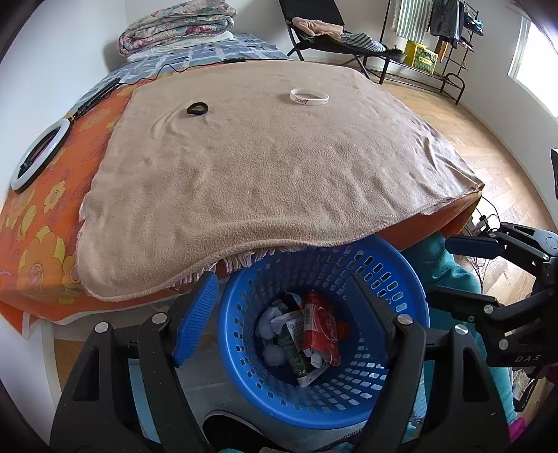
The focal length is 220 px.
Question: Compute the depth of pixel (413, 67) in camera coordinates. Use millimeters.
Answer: I'd estimate 1385 mm.

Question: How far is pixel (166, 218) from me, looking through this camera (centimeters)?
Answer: Somewhere near 19.3 cm.

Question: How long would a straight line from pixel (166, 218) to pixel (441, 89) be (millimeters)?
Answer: It's about 3352 mm.

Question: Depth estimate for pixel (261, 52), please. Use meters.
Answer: 0.694 m from the camera.

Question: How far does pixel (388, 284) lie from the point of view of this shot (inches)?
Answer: 10.8 in from the camera.

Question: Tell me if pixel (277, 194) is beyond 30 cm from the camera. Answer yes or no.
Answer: No.

